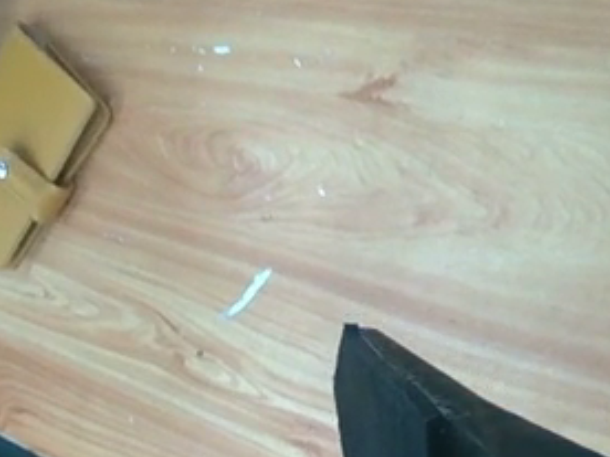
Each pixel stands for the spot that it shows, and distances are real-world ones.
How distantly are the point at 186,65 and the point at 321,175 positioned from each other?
3.34 inches

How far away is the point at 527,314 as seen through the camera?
34.7 cm

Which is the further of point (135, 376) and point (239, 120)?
point (135, 376)

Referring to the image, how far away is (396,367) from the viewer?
0.12 m

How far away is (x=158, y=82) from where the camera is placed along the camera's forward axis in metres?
0.43

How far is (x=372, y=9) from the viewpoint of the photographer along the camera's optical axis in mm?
376

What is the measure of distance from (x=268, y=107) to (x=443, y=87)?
75 millimetres

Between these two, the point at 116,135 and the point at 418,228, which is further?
the point at 116,135

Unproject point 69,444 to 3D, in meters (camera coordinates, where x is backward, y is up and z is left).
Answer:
(-0.451, -0.106, 0.115)

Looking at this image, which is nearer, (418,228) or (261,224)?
(418,228)

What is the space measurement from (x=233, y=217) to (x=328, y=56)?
0.08 metres

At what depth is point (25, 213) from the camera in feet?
1.49

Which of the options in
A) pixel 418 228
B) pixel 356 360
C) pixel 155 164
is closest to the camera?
pixel 356 360

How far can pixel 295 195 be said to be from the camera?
39.2 centimetres

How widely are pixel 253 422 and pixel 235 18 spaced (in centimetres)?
17.1

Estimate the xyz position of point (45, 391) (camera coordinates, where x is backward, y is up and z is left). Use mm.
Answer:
(-460, -82, 130)

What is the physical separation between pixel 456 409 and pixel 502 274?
0.25 meters

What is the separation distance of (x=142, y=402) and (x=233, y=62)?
0.521 ft

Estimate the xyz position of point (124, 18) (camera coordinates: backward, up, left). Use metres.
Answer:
(-0.437, 0.099, 0.085)

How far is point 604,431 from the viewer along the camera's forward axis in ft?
1.09

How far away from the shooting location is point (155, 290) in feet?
1.40

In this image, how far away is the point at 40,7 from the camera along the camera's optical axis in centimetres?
46.3

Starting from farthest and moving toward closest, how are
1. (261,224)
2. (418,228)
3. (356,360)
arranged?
1. (261,224)
2. (418,228)
3. (356,360)
